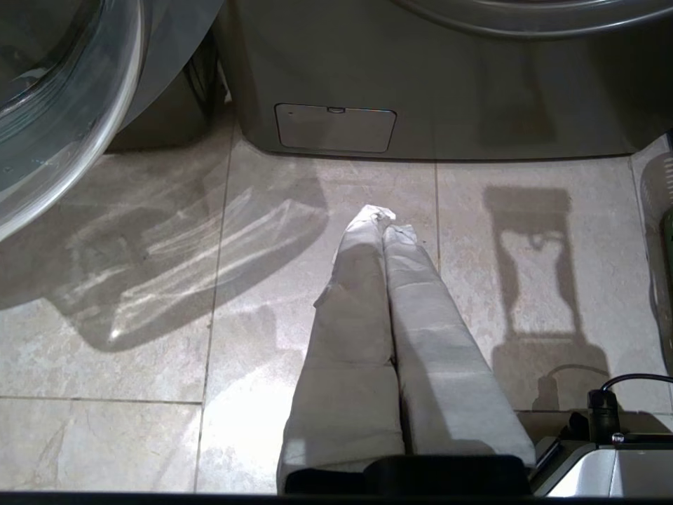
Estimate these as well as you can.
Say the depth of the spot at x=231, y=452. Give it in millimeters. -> about 610 millimeters
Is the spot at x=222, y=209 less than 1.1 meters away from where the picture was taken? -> yes
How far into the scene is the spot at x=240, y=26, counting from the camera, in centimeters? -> about 47.0 centimeters
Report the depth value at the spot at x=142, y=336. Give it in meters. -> about 0.652 meters
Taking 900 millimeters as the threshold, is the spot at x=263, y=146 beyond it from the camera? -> no
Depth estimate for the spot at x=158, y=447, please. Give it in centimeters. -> about 60.9 centimeters
